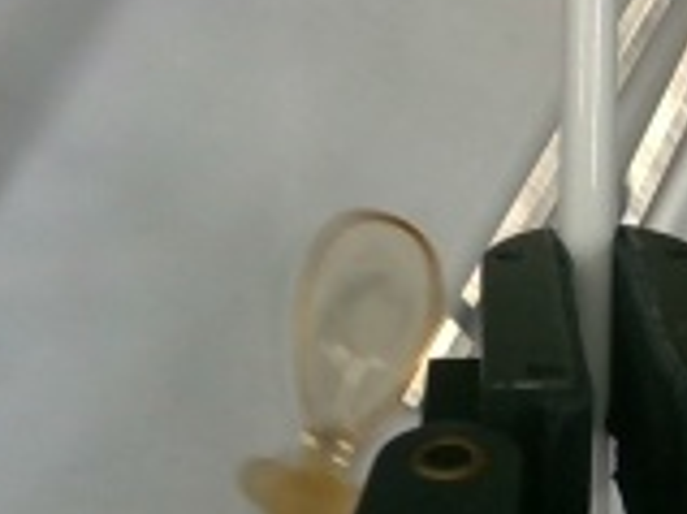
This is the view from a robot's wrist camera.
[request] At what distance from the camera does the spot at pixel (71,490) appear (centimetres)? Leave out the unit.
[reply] 19.4
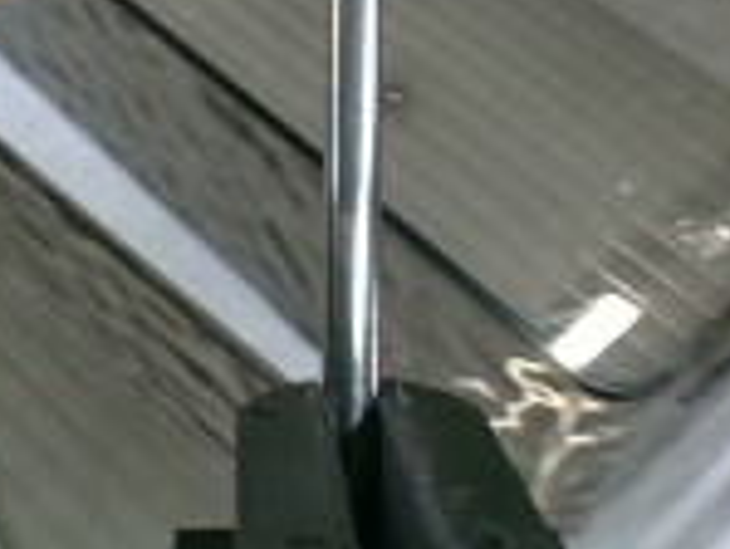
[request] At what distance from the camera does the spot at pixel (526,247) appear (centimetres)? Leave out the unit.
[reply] 30.0
